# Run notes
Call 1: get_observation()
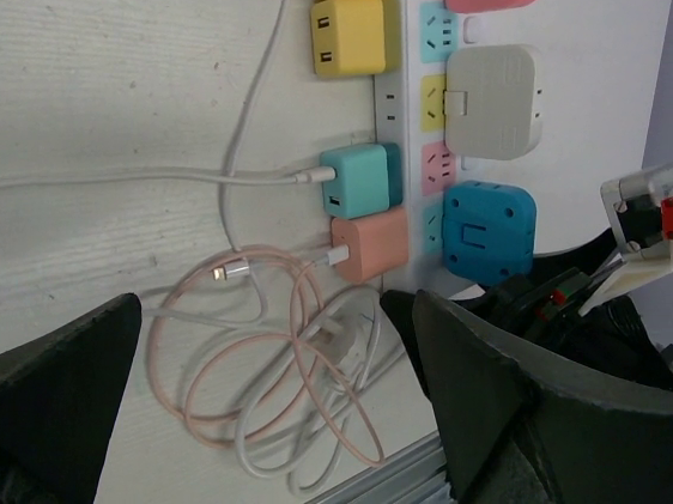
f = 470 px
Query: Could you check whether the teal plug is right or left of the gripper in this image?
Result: right
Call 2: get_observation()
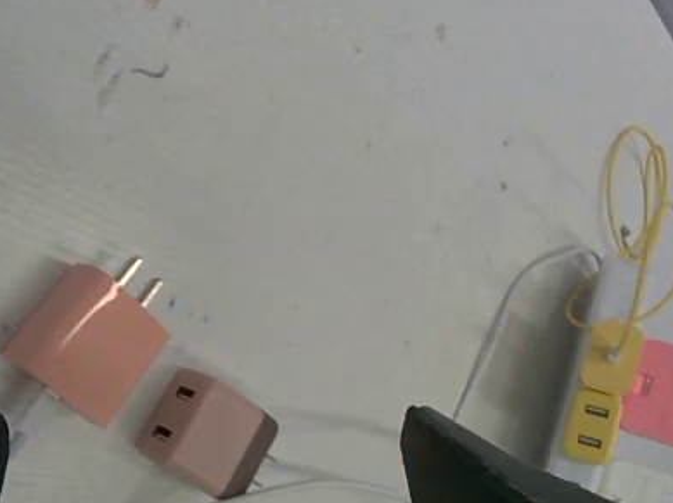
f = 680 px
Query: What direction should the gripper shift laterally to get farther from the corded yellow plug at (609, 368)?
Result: left
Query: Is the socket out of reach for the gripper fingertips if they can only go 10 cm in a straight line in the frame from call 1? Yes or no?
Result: yes
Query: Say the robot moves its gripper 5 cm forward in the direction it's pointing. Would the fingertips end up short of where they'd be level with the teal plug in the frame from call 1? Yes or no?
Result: yes
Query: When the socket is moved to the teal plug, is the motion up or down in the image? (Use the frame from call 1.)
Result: down
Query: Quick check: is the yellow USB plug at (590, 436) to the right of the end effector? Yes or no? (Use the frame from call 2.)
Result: yes
